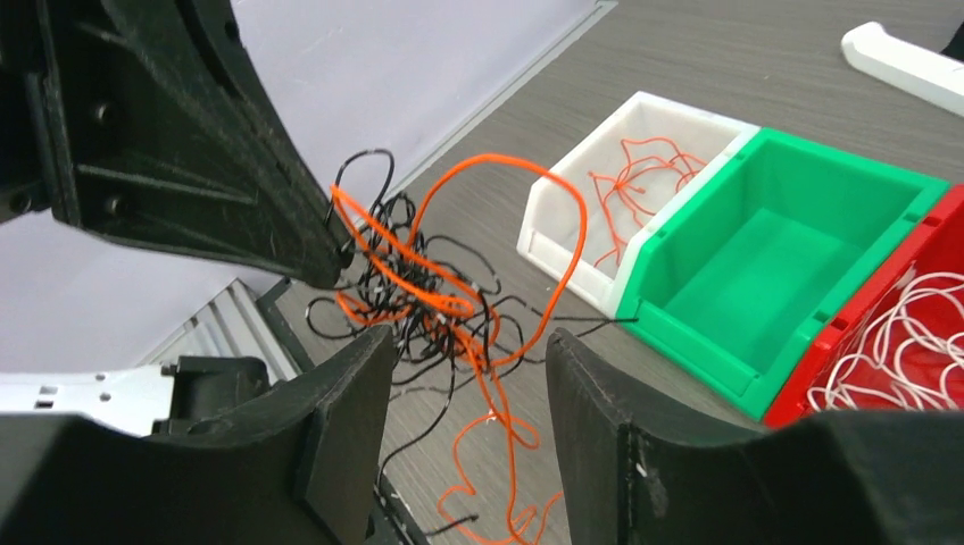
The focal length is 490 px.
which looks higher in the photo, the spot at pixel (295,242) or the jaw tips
the spot at pixel (295,242)
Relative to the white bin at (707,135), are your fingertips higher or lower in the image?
lower
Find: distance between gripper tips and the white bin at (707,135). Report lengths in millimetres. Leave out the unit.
350
